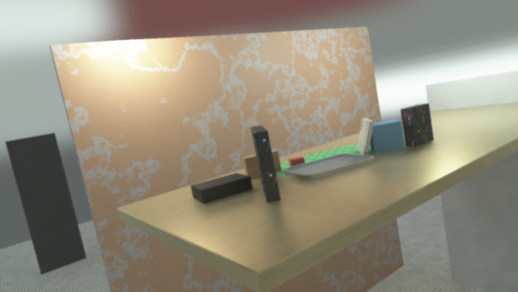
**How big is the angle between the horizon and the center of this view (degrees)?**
about 6°

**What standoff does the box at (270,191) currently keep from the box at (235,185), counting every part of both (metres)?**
about 0.02m

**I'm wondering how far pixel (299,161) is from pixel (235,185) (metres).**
about 0.25m

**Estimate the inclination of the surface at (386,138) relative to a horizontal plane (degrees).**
about 90°

